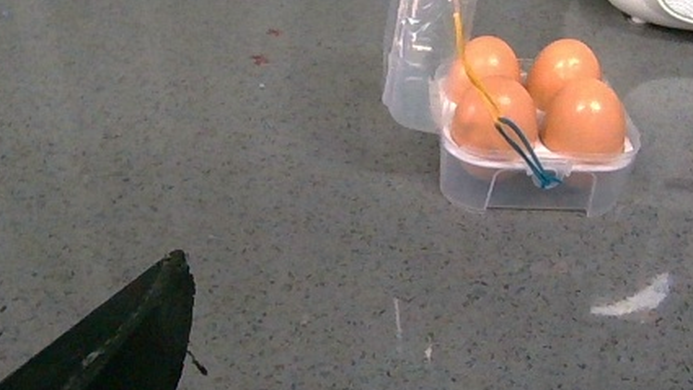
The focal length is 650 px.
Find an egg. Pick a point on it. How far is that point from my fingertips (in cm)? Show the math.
Where the fingertips would meet: pixel (452, 276), depth ~ 10.2 cm
Egg: pixel (586, 119), depth ~ 31.3 cm
Forward = object depth - fingertip depth = 31.3 - 10.2 = 21.1 cm
Right of the fingertips ~ 8.3 cm
Down from the fingertips ~ -3.0 cm
Straight-line distance = sqrt(forward**2 + right**2 + down**2) = sqrt(21.1**2 + 8.3**2 + (-3.0)**2) = 22.9 cm
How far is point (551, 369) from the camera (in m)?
0.251
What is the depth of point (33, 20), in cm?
50.3
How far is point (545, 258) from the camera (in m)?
0.303
